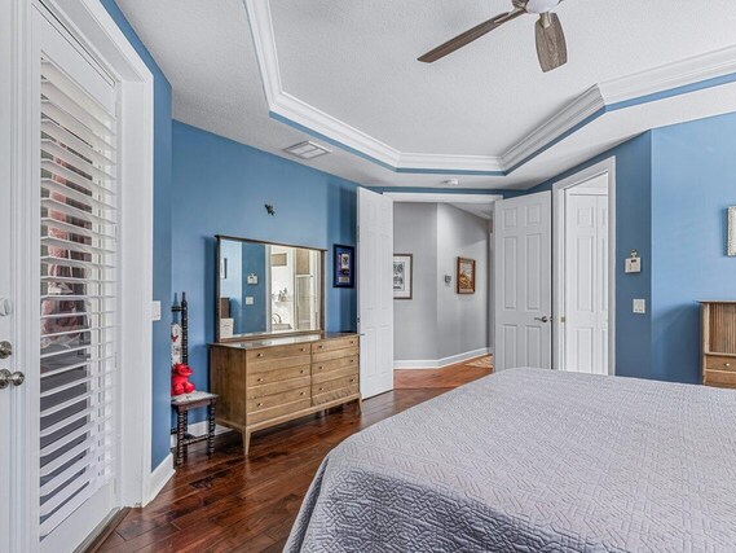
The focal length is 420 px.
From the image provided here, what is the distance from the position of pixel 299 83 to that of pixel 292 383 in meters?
2.19

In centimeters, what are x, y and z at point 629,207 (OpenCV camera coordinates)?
(202, -53, 336)

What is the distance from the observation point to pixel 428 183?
483 cm

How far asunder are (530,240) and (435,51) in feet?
9.89

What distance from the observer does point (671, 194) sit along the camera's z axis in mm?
3083

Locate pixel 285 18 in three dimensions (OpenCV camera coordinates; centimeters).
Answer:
(-43, -132, 215)

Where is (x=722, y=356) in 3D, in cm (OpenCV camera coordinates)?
(214, 48, 265)

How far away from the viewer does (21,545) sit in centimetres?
127

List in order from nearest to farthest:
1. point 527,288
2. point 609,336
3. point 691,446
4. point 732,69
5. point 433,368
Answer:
point 691,446 → point 732,69 → point 609,336 → point 527,288 → point 433,368

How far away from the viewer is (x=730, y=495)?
0.93 m

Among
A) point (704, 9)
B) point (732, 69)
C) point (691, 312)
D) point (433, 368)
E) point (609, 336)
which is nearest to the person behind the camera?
point (704, 9)

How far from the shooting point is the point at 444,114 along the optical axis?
340 centimetres

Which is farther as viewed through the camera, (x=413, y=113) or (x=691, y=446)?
(x=413, y=113)

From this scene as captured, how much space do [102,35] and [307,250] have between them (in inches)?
96.8

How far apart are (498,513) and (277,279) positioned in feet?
9.94

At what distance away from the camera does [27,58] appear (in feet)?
4.33

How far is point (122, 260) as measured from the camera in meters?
2.01

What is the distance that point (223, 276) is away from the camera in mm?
3255

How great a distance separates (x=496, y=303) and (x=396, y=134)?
2.25 metres

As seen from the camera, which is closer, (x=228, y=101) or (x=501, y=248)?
(x=228, y=101)

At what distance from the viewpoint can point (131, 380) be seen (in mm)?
2042

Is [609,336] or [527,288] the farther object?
[527,288]

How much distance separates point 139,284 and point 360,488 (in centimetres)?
158
